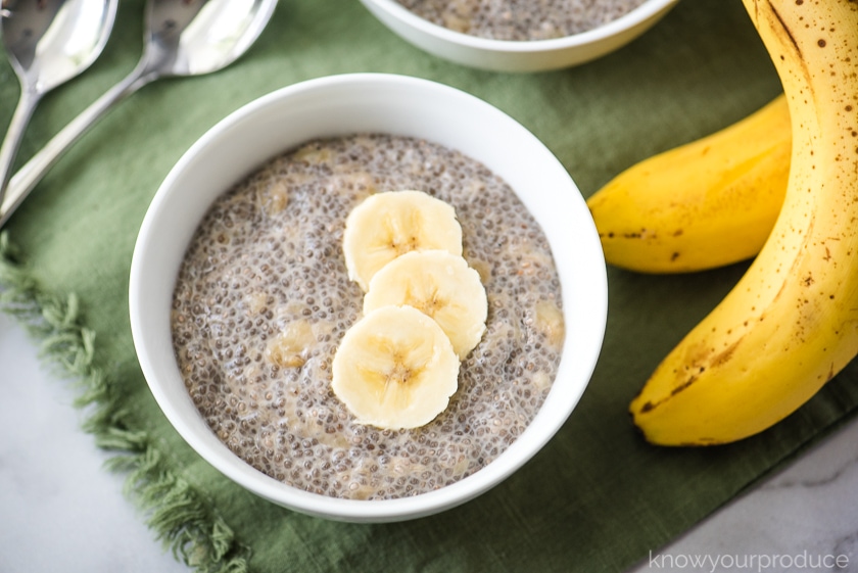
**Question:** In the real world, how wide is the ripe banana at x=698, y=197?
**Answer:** approximately 3.7 centimeters

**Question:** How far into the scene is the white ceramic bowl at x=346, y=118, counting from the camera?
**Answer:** approximately 35.8 centimeters

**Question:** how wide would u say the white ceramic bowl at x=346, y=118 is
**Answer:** approximately 12.4 centimeters

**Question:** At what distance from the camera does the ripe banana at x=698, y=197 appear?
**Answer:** approximately 36.4 centimeters

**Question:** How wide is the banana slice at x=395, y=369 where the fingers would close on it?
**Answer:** approximately 3.2 centimeters

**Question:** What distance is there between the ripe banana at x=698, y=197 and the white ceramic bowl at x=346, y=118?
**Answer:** approximately 10.2 centimeters

